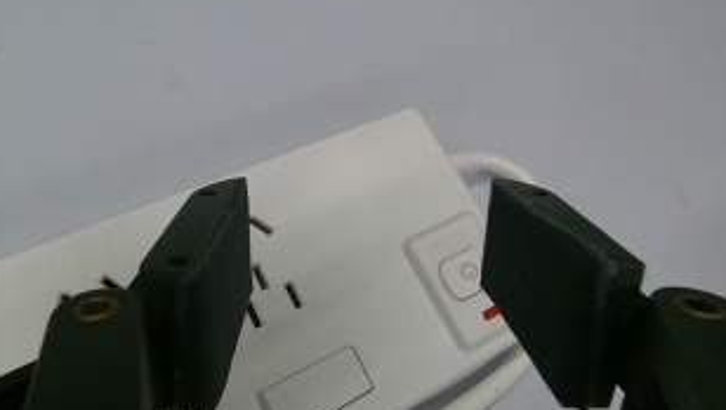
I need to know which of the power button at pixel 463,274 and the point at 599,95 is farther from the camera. point at 599,95
